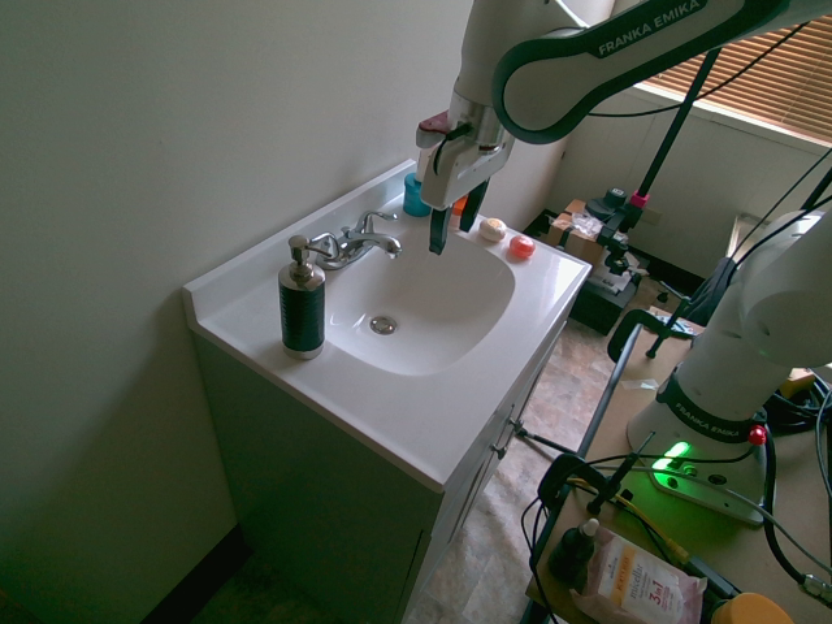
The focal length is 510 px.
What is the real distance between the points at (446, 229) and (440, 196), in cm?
9.1
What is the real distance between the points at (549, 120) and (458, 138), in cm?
14.9
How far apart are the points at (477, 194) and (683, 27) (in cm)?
36.9
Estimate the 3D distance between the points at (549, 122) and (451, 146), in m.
0.150
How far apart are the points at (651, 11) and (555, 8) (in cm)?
14.4
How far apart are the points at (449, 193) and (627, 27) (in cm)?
26.9
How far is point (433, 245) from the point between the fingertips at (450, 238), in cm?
4.8
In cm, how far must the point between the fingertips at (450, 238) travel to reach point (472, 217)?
4.9
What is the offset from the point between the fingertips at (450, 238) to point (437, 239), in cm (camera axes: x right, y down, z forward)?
-2.2, 0.9, -4.9
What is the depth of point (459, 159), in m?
0.633
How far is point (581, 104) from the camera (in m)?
0.494
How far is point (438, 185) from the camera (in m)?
0.638
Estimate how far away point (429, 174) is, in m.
0.640
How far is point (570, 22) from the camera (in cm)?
55.6
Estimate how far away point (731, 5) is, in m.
0.421
